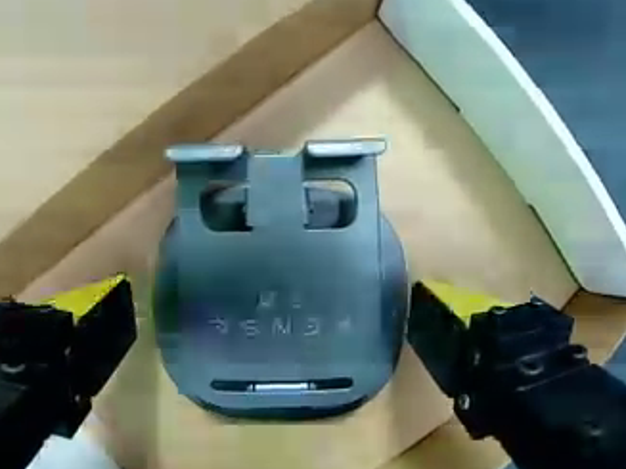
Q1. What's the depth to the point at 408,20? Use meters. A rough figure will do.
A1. Close to 0.11 meters.

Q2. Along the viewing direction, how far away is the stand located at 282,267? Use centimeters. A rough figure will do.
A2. Looks like 11 centimeters.

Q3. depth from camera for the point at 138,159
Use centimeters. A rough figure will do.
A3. That's 10 centimeters.

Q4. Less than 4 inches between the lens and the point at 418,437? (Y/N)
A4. N

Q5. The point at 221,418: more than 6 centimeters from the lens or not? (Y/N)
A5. Y

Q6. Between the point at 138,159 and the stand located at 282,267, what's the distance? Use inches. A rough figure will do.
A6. 2 inches or so.

